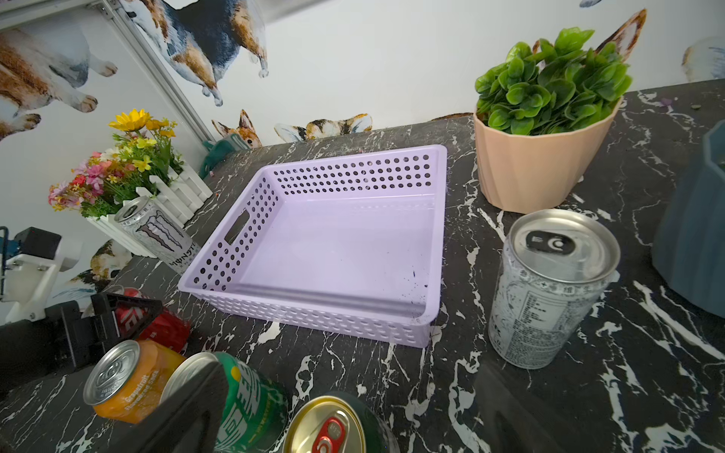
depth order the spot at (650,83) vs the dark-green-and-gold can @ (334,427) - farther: The spot at (650,83).
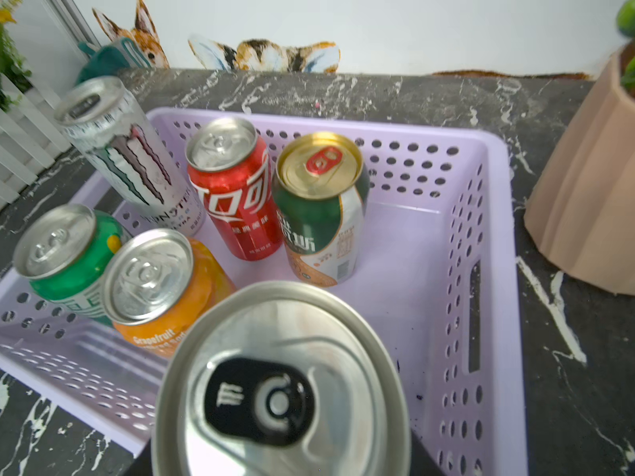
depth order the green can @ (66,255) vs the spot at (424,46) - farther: The spot at (424,46).
